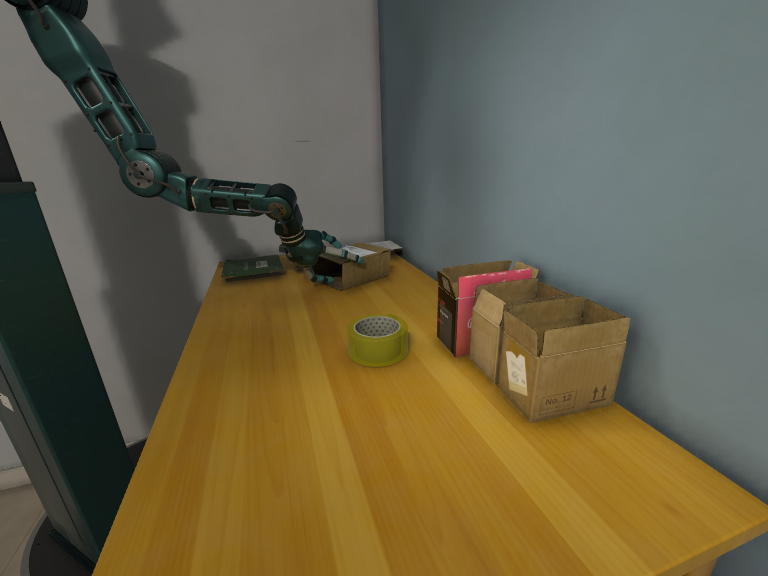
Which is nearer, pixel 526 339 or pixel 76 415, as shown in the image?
pixel 526 339

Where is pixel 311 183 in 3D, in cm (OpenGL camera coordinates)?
(-26.0, 37.5, -126.8)

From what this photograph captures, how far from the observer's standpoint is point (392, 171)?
123.3 cm

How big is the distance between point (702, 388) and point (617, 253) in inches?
7.11

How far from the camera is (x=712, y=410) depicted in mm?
388

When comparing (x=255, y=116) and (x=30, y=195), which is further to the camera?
(x=255, y=116)

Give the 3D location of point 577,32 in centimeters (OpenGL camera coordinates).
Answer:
(26.4, 34.8, -48.2)

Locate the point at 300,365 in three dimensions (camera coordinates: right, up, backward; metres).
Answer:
(-0.140, -0.130, -0.595)

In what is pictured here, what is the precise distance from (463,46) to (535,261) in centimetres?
48.1

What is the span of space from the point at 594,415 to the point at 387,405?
272mm

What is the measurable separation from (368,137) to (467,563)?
49.50 inches

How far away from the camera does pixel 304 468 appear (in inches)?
15.57

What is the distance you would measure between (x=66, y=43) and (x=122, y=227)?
2.057 feet

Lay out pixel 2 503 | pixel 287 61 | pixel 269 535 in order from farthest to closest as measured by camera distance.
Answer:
pixel 2 503, pixel 287 61, pixel 269 535

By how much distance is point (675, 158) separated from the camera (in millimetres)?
389

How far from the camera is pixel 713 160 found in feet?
1.170

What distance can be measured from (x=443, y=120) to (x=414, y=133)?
0.180 metres

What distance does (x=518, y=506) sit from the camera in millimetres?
346

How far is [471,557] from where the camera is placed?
11.93 inches

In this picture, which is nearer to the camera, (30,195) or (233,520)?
(233,520)

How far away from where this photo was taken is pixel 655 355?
1.442ft

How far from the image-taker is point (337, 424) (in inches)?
18.10

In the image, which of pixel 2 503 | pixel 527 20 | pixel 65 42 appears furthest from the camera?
pixel 2 503
